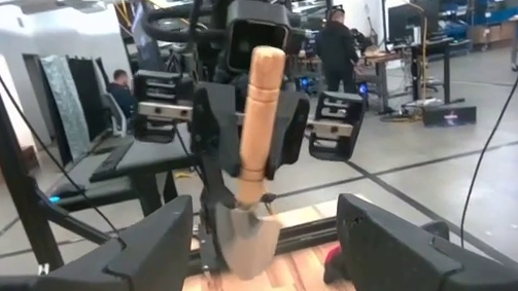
[request] How far must I push the gripper forward so the fingertips line up with the metal blade at x=243, y=241?
[A] 8.4 cm [B] 4.2 cm [C] 2.1 cm
[reply] A
[request] How far must I push the gripper forward so the fingertips line up with the wooden-handled trowel at x=253, y=149?
[A] 4.0 cm [B] 8.5 cm
[reply] B
[request] how much to move the arm left or right and up or down so it lines up with the metal blade at x=243, y=241
[A] left by 0.5 cm; down by 7.3 cm [B] left by 0.5 cm; up by 7.3 cm
[reply] A
